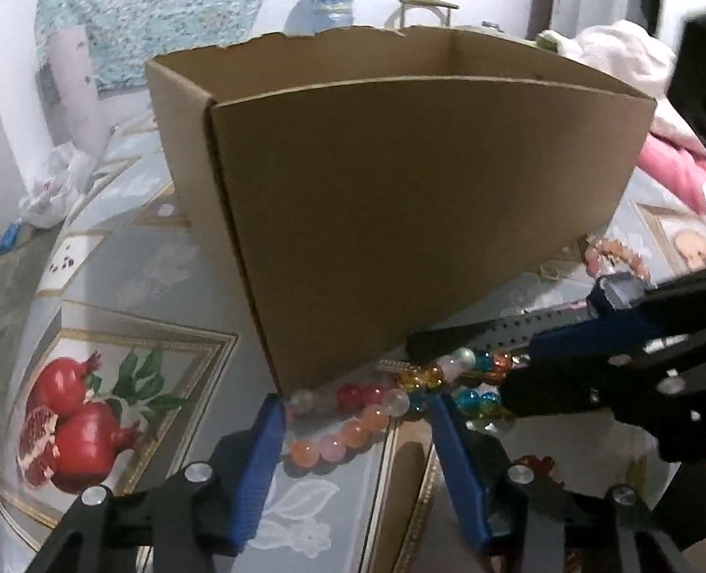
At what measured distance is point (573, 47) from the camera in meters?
0.46

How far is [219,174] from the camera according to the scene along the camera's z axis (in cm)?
6.7

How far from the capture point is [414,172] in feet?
0.30

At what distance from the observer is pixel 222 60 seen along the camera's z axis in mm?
217

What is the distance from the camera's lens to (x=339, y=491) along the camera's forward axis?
107 millimetres

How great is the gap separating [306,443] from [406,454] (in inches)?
1.39

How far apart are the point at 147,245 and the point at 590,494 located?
265 millimetres

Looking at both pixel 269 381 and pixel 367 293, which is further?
pixel 269 381

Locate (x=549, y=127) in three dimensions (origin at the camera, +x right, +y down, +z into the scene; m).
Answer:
(0.070, -0.059, 0.110)

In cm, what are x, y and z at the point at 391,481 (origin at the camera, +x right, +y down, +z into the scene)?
(1.3, 6.6, 11.0)

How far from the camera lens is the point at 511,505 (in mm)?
61

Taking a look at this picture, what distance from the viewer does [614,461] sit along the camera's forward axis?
4.28 inches

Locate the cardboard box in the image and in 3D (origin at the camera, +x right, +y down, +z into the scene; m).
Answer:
(413,185), at (0.016, -0.028, 0.095)

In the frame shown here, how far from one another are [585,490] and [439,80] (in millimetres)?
146

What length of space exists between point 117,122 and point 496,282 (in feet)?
6.55

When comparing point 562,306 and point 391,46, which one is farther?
point 391,46

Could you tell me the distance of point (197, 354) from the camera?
0.15m

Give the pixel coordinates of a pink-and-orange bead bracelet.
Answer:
[354, 431]

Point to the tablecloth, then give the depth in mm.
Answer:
[75, 428], 115 mm
